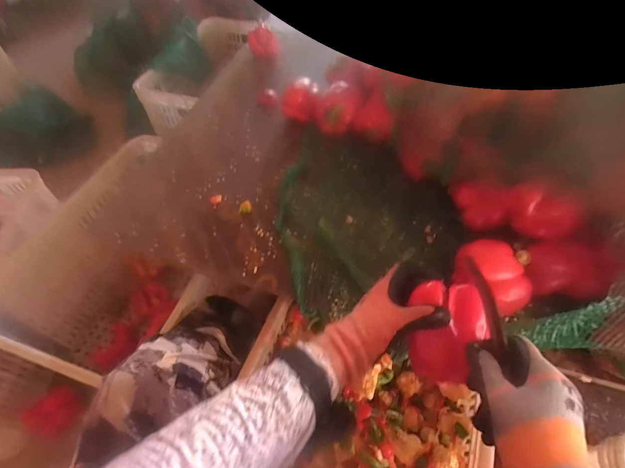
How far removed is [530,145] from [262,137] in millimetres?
483

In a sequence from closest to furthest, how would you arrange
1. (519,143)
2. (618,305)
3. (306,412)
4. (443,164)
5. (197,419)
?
(197,419), (306,412), (618,305), (519,143), (443,164)

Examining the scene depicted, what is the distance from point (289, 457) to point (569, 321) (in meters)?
0.34

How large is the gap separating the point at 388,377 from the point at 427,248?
212 millimetres

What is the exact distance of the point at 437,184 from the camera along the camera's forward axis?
613 mm

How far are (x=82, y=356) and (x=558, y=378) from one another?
0.94 metres

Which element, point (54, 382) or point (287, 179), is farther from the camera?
point (54, 382)

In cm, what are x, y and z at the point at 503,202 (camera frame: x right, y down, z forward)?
(28.8, -4.8, 51.3)

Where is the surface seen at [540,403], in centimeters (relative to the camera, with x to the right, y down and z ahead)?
(18.0, 13.4, 27.2)

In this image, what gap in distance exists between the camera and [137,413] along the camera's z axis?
0.37 meters

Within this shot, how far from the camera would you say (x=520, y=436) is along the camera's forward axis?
0.27 m

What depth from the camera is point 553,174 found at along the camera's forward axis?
0.48 m

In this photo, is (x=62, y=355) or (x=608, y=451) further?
(x=62, y=355)

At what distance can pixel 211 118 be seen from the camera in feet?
2.48

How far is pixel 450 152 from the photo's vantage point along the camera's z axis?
23.06 inches

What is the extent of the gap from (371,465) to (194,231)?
424 millimetres

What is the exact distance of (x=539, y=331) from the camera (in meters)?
0.40

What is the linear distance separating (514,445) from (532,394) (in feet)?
0.14

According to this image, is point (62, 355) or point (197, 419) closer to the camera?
point (197, 419)

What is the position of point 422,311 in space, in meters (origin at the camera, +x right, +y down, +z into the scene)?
(0.117, 0.082, 0.362)

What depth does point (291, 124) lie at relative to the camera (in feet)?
2.44

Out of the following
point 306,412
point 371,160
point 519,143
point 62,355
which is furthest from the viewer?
point 62,355

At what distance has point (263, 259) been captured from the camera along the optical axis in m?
0.54
